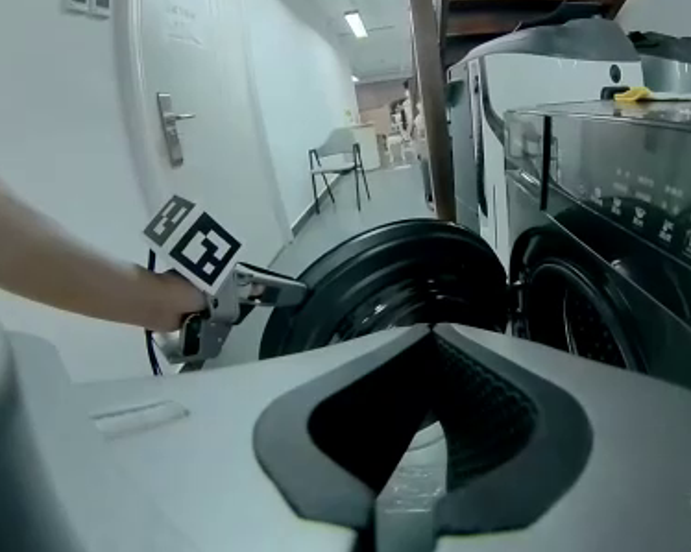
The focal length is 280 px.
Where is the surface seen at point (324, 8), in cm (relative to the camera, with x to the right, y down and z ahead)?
(-55.6, -336.9, 269.4)

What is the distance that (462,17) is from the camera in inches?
40.60

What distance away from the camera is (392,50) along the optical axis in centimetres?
317.0

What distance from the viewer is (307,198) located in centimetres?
276.2

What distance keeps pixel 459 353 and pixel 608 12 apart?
2117 millimetres

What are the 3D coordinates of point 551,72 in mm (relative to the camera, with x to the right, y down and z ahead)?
(468, -468, 417)

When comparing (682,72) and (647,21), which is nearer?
(682,72)

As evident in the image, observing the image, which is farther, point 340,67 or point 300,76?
point 340,67

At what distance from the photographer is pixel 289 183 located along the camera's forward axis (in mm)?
2426

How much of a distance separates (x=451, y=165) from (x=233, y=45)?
171.6cm

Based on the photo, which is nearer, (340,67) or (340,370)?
(340,370)

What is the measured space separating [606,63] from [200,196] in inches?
71.01

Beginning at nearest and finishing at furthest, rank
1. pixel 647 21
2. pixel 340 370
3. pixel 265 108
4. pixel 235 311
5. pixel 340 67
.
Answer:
pixel 340 370 < pixel 235 311 < pixel 647 21 < pixel 265 108 < pixel 340 67

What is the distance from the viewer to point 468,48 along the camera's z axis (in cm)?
122.8

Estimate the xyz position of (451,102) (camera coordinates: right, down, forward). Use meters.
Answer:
(0.375, -0.650, 0.863)

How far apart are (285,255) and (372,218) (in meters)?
0.766

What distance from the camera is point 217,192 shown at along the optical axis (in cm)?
159.7

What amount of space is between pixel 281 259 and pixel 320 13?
3.319 metres

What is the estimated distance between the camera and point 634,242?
5.68 inches

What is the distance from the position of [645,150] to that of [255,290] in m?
0.384

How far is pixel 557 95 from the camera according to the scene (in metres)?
0.438

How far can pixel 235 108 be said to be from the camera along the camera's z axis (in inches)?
65.65

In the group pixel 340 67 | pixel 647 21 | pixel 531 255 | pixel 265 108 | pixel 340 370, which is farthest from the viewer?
pixel 340 67
